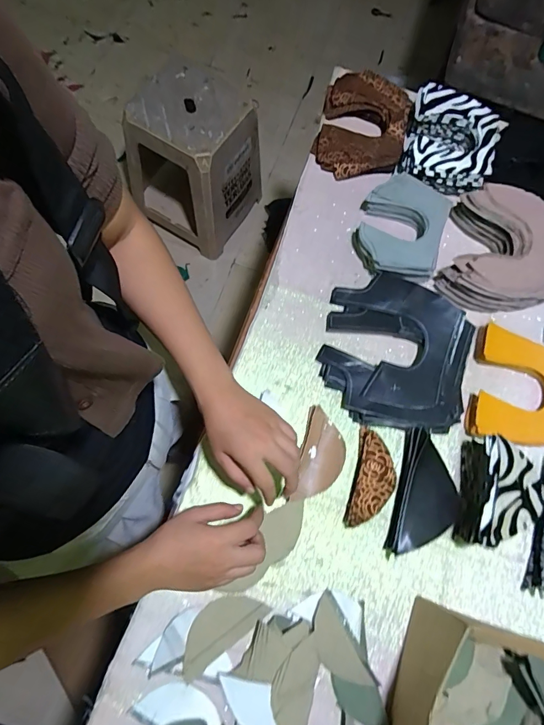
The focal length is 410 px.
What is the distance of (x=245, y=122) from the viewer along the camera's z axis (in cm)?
109.5

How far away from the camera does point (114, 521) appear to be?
474 millimetres

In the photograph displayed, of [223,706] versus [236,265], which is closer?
[223,706]

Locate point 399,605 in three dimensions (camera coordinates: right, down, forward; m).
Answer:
(0.148, 0.283, 0.471)

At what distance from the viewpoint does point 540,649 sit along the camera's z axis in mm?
380

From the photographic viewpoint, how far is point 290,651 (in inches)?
17.07

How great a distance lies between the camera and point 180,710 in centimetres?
41.5

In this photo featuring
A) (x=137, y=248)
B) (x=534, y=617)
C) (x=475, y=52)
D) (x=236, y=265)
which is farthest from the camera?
(x=236, y=265)

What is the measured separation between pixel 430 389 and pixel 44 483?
0.45 metres

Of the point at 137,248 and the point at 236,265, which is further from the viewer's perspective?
the point at 236,265

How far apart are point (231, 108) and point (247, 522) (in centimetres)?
105.5

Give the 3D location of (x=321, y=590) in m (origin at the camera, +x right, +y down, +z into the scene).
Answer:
(0.058, 0.264, 0.468)

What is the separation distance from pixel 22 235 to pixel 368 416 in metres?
0.41

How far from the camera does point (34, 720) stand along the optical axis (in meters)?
0.97

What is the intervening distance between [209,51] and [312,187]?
143.3cm

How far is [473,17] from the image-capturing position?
0.78 metres

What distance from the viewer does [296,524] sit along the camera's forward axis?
19.21 inches

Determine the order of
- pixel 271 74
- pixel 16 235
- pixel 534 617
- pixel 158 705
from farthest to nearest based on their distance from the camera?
pixel 271 74 > pixel 534 617 > pixel 158 705 > pixel 16 235

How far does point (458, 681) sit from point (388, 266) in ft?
1.64

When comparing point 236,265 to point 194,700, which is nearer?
point 194,700

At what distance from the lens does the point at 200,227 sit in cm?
125.6

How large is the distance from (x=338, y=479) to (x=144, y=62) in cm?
179.7

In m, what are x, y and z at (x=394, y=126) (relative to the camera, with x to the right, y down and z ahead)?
(0.192, -0.371, 0.636)
